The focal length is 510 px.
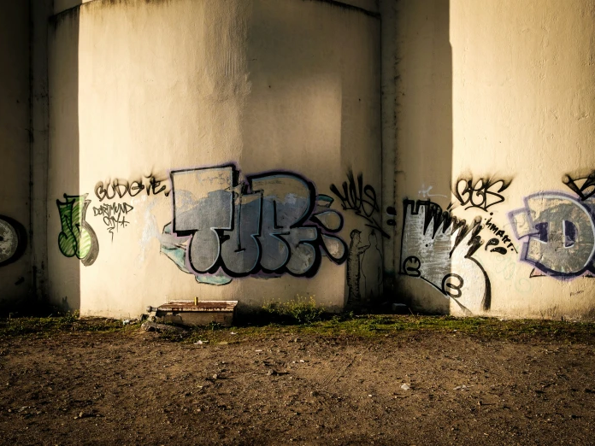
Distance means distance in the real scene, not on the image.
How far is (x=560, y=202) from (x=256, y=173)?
4807 millimetres

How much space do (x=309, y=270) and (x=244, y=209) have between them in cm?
150

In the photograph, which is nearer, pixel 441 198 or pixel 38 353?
pixel 38 353

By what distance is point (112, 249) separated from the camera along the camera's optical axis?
9.17 metres

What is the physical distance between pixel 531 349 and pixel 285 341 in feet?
10.5

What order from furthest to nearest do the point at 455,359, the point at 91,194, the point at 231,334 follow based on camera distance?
the point at 91,194
the point at 231,334
the point at 455,359

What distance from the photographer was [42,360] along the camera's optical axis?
257 inches

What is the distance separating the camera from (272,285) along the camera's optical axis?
8.59 meters

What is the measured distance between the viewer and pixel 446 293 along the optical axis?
28.9 ft

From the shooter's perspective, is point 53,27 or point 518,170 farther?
point 53,27

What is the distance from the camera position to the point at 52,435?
418 centimetres

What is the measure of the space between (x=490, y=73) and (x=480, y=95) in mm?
363

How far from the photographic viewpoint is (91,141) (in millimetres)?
9362

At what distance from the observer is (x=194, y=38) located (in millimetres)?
8627

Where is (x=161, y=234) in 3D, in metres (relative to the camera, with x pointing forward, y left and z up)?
(8.80, 2.34, -0.20)

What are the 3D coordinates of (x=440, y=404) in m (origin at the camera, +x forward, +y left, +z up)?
(4.75, -1.33, -1.69)

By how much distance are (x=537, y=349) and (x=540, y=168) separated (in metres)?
2.93

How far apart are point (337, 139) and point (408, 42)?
7.57ft

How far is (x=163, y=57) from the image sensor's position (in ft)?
28.7

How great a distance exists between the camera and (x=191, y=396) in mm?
5063

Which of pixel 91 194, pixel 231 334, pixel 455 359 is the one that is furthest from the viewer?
pixel 91 194

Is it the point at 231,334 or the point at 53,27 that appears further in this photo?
the point at 53,27

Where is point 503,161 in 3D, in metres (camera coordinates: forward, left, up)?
(8.24, -3.31, 0.98)
